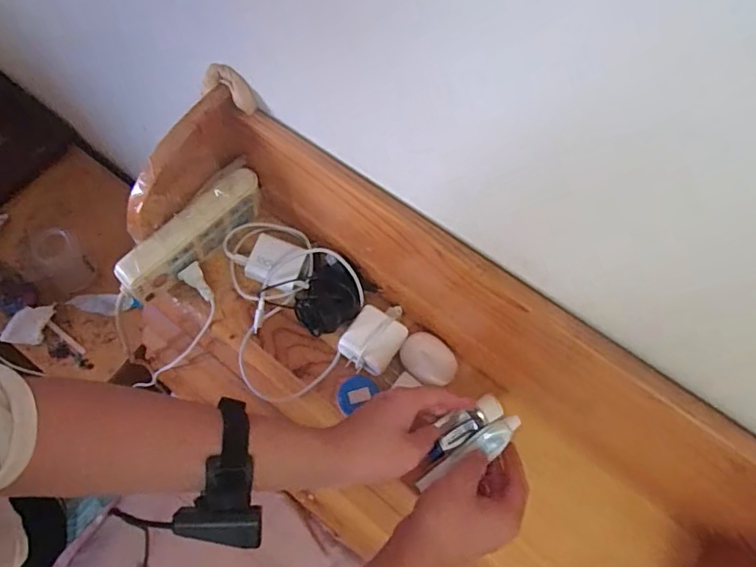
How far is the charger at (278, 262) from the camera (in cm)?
59.3
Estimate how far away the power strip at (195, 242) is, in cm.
57.5
